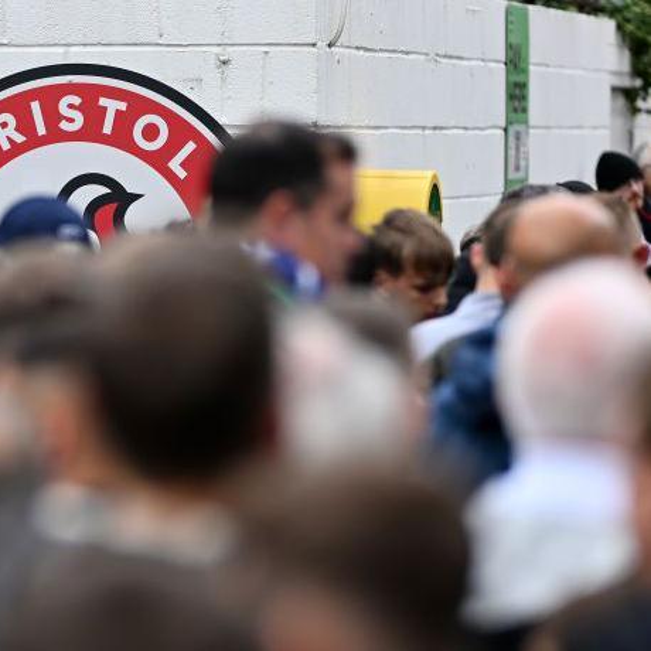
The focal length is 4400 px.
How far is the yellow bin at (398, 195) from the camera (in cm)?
1782.8
